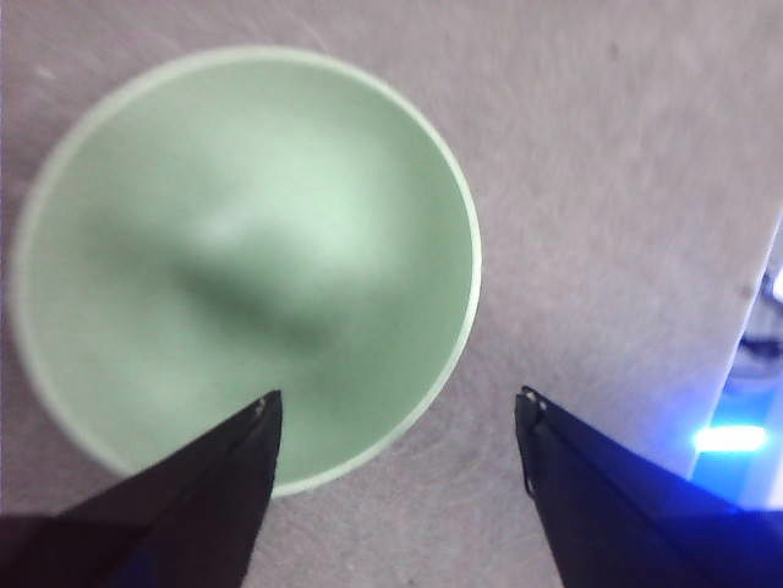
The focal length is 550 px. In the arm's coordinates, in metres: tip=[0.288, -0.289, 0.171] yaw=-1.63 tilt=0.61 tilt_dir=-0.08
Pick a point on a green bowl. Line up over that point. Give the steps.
Green bowl: at (251, 226)
Where the gripper would land: (399, 417)
Gap right in the picture ~ -0.072 m
Gap up in the picture ~ 0.094 m
Picture right, in the arm's axes = (cos(yaw), sin(yaw)) = (cos(-1.63), sin(-1.63)) = (-0.059, -0.998)
Picture up, in the arm's axes = (-sin(yaw), cos(yaw)) = (0.998, -0.059)
Move = gap right * picture right + gap up * picture up = -0.072 * (-0.059, -0.998) + 0.094 * (0.998, -0.059) = (0.098, 0.066) m
Target = tip + move = (0.288, -0.289) + (0.098, 0.066) = (0.386, -0.223) m
Distance to move = sqrt(0.098**2 + 0.066**2) = 0.118 m
Lined up already (within 0.02 m)? 0.118 >= 0.02, so no
